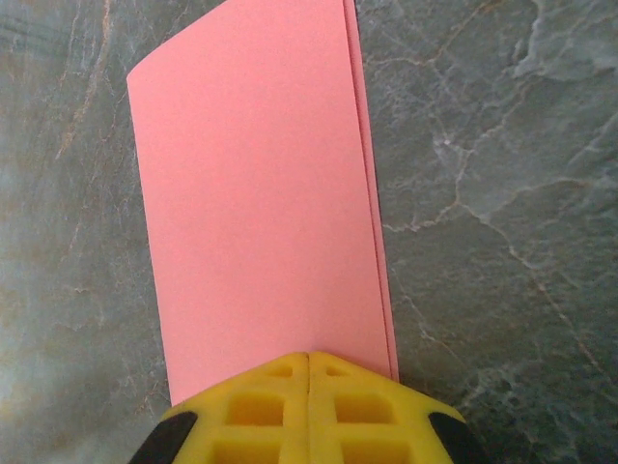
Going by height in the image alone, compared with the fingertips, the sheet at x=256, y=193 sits higher.
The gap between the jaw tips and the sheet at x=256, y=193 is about 0.046 m.
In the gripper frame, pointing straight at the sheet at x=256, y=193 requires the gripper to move up.
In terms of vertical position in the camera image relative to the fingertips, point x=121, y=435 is further down.
